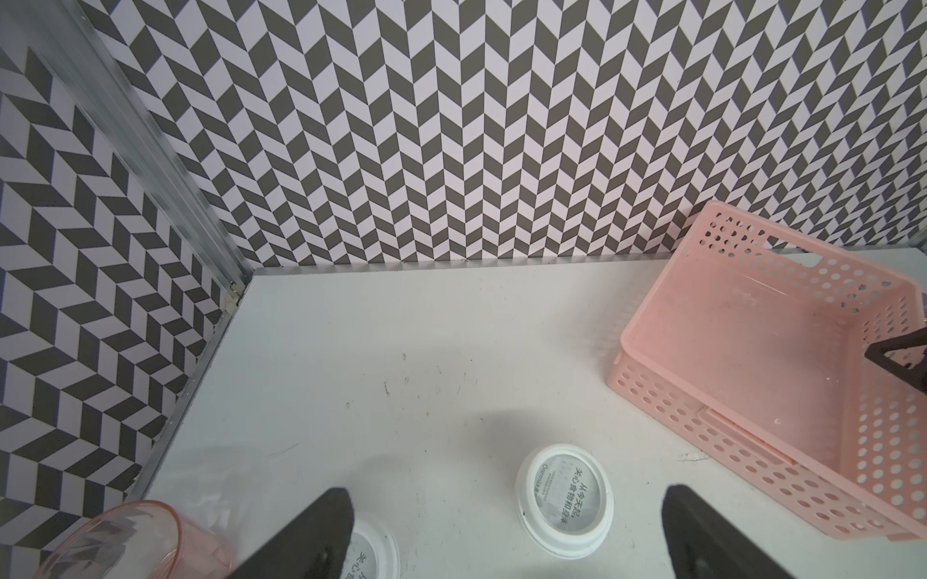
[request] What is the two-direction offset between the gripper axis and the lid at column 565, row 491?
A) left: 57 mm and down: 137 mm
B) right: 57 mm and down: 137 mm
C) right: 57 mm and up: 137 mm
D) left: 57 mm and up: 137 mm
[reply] B)
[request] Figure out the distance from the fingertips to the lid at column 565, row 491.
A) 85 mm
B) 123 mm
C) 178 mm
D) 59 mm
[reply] C)
